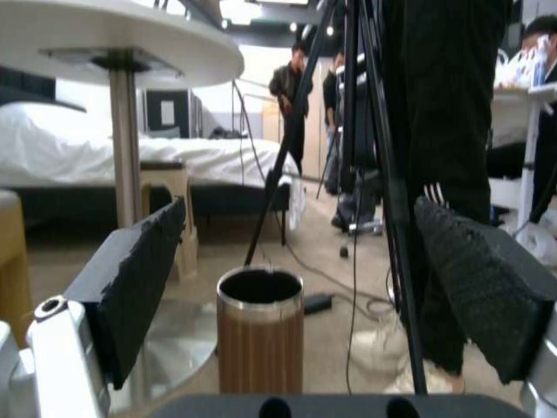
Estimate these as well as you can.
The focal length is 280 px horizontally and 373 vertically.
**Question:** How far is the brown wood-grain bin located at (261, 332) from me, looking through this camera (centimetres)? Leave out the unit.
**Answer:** 60.3

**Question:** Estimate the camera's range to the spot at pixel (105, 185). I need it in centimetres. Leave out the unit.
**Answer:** 186.8

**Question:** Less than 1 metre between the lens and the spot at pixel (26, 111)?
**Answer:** Nope.

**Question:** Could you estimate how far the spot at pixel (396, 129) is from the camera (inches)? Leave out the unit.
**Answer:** 24.1

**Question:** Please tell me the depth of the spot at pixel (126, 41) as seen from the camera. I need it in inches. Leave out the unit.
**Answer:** 26.2

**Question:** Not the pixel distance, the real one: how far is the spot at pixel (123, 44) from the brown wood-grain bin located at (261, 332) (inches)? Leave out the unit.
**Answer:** 23.9

